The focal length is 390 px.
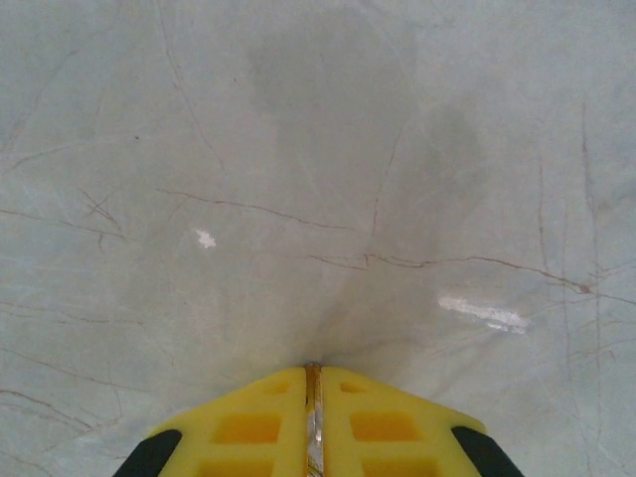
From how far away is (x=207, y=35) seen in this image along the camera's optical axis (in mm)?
67

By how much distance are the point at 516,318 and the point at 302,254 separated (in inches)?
1.91

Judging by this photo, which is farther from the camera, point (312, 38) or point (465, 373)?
point (465, 373)

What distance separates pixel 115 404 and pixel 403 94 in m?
0.098

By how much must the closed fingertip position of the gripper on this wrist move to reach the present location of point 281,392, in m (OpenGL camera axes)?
(-0.007, 0.005, 0.015)

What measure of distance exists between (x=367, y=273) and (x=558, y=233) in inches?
1.53

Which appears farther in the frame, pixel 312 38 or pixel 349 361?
pixel 349 361

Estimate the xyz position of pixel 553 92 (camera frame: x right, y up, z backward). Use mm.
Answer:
(42, 26, -68)

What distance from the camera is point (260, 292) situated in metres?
0.084

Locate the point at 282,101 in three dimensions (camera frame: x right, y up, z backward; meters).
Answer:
(-0.005, 0.025, -0.070)

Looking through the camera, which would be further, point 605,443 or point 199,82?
point 605,443

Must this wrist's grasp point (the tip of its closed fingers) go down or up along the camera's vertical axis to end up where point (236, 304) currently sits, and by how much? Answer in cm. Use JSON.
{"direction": "up", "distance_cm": 2.1}

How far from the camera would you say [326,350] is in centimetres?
8.9

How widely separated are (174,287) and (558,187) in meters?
0.080

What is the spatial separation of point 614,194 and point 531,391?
4.8cm

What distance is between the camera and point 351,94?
69mm

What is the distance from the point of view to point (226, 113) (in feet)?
0.234

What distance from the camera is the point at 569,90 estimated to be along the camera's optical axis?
6.8 centimetres

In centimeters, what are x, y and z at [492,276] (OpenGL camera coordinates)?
(3.7, -0.8, -8.1)

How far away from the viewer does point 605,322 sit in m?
0.084

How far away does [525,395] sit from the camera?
91mm

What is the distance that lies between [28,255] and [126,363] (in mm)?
32

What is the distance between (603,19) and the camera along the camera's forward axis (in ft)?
0.209

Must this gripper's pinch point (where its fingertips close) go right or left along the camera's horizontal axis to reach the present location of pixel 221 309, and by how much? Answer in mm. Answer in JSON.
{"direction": "left", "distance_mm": 21}

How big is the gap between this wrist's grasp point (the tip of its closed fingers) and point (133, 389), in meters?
0.045
